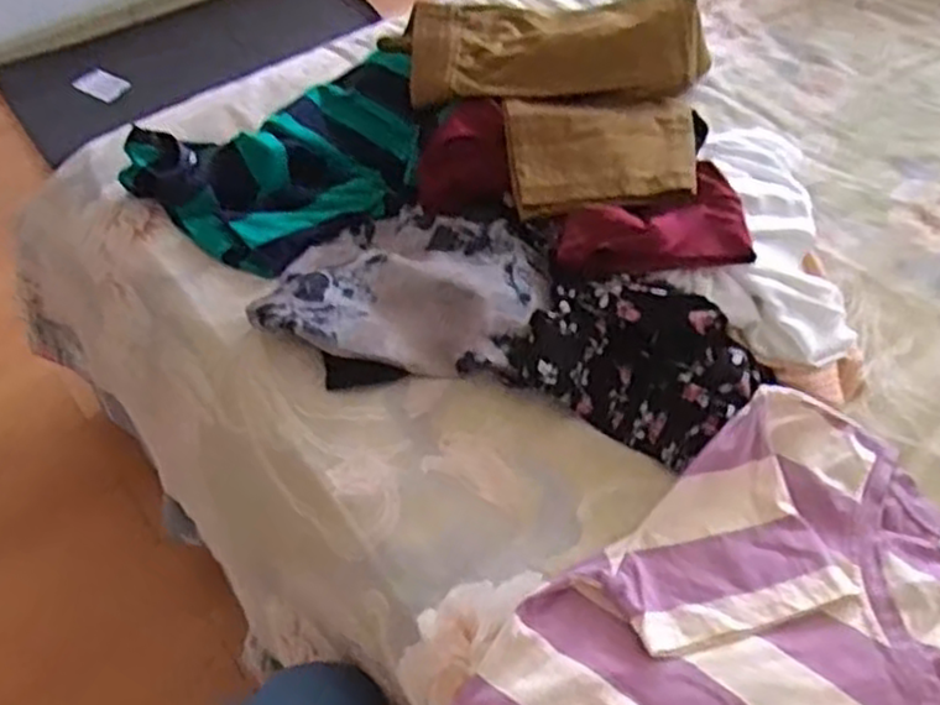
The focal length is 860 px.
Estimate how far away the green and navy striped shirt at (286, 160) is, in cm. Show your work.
Edge pixels: (155, 202), (435, 114)
Real span ~ 30.5 cm
Span in pixels = sqrt((435 - 155)**2 + (202 - 114)**2) = 294 px
Depth = focal length * real span / span in pixels = 860 * 30.5 / 294 = 89.2 cm
